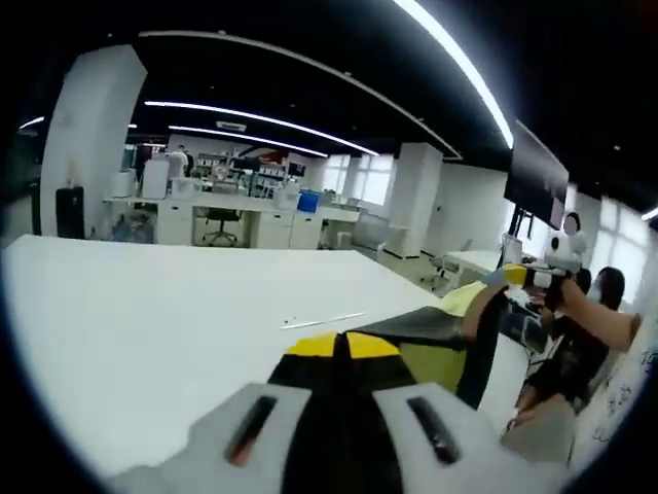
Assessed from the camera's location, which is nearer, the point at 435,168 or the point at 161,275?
the point at 161,275

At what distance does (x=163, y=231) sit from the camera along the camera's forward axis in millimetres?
1688

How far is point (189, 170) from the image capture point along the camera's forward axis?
4.24 m

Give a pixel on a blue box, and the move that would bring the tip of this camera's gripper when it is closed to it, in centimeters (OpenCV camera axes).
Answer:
(308, 202), offset (-38.6, -57.0, 265.6)

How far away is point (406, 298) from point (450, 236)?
469.6cm

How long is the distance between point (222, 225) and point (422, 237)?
4.09 metres

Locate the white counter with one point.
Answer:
(154,319)

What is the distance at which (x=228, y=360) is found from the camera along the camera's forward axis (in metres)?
0.36

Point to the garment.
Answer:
(411, 334)

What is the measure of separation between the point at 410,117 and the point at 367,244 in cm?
232.9

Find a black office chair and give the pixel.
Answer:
[219, 224]

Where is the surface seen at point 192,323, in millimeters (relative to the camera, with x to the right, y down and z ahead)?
(-365, 203, 425)

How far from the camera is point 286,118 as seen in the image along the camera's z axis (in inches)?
175.73

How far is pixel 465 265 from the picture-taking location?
2078 millimetres

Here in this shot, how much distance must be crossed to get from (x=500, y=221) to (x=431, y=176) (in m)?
1.95

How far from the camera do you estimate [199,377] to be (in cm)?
29.1

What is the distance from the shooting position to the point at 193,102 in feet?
10.32

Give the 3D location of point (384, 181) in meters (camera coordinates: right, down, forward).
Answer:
(1.241, -1.662, 5.732)

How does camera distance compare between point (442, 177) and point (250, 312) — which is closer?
point (250, 312)

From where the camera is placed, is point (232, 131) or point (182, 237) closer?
point (182, 237)

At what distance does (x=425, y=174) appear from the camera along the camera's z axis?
430.8 cm
